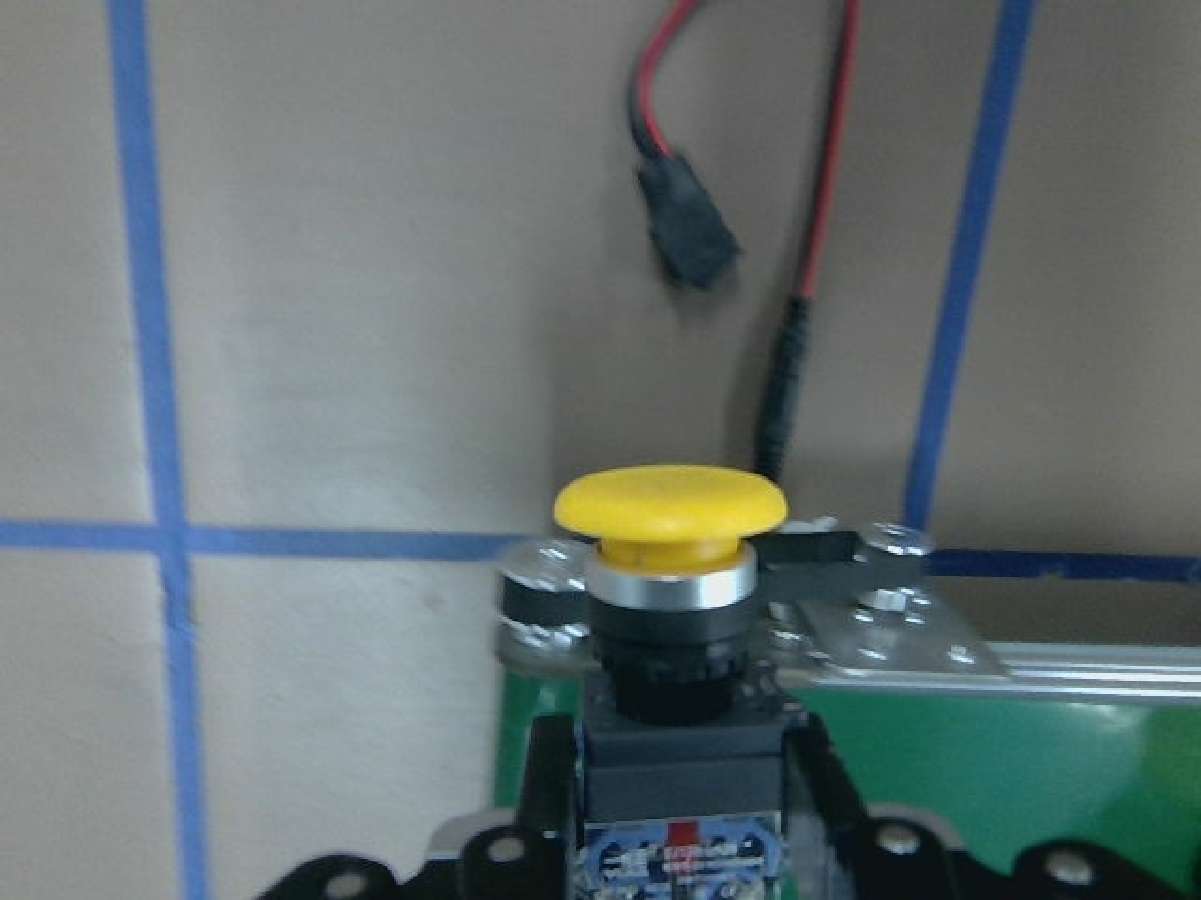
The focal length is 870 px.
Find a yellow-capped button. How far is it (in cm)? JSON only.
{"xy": [665, 520], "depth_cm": 14.6}
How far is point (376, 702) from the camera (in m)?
0.30
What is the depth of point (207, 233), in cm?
24.7
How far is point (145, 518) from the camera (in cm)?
27.2
